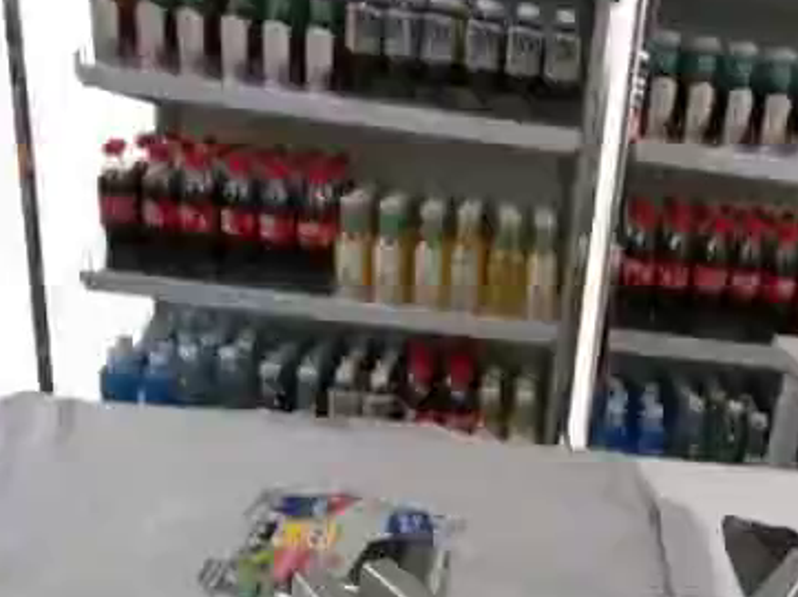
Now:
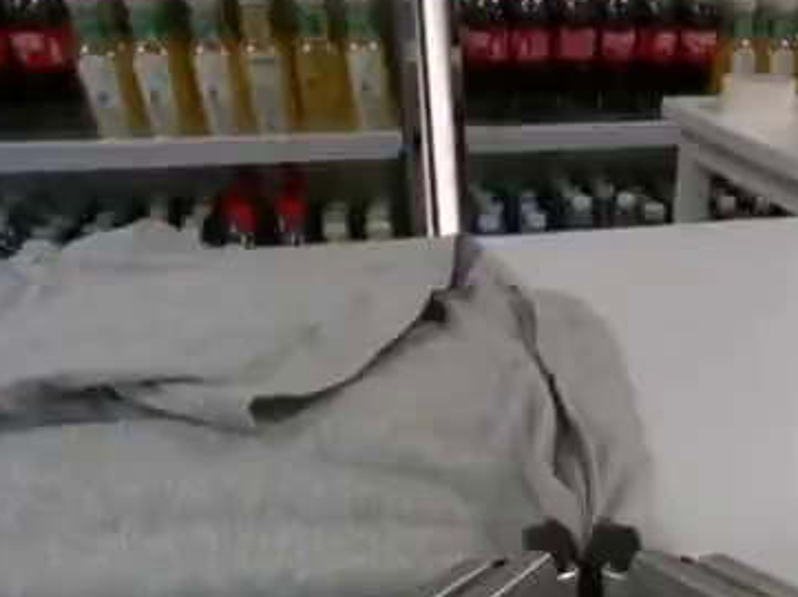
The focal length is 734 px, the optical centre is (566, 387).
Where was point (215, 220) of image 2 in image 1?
[399, 368]
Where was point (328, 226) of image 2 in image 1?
[485, 389]
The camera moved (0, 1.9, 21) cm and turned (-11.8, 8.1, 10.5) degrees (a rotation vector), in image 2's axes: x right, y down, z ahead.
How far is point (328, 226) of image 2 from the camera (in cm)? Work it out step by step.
Match in image 1: (485, 389)
Lens distortion: small
Without the rotation = (485, 389) rotated by (11.8, -8.1, -10.5) degrees = (363, 260)
Parallax in x = 363 - 328 = 35 px
Pixels from centre = 363 - 566 = -203 px
Depth = (focal length * move right - pixels from centre * move ahead) / parallax = (734 * 0 - (-203) * 21) / 35 = (0 - (-4263)) / 35 = 4263 / 35 = 121.8 cm
